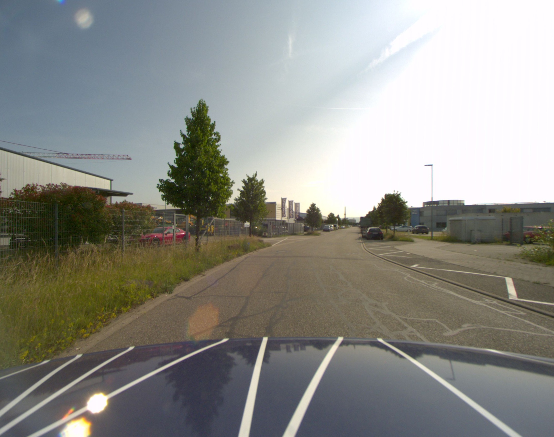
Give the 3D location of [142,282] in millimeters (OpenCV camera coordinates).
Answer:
(-3239, 1520, 5101)

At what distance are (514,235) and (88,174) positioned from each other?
143 feet

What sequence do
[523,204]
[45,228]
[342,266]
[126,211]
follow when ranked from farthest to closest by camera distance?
[523,204], [126,211], [342,266], [45,228]

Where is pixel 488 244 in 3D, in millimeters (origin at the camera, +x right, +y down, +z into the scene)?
(17005, 2171, 18890)

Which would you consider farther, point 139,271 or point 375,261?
point 375,261

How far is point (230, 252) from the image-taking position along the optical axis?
10.8 m

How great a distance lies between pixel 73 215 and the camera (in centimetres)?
664

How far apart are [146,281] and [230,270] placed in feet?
11.1

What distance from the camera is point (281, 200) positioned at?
35.3m

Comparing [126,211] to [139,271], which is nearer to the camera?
[139,271]

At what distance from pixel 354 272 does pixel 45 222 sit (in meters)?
10.0

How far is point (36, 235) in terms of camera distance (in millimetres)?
6804

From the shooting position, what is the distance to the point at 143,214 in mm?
11195

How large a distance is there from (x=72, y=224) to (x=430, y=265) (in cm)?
1318

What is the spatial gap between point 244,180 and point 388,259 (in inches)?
422

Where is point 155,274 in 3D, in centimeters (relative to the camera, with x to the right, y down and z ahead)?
(-312, 142, 546)

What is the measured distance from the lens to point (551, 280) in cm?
700

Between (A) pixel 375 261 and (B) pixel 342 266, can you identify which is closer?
(B) pixel 342 266

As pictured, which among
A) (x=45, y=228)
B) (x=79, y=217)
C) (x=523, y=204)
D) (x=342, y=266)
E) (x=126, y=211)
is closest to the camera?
(x=45, y=228)

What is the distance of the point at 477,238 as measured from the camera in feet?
66.6

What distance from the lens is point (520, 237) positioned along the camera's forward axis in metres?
17.9

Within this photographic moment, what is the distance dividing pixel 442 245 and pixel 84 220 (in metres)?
23.0

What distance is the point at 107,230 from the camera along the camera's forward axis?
7931 mm
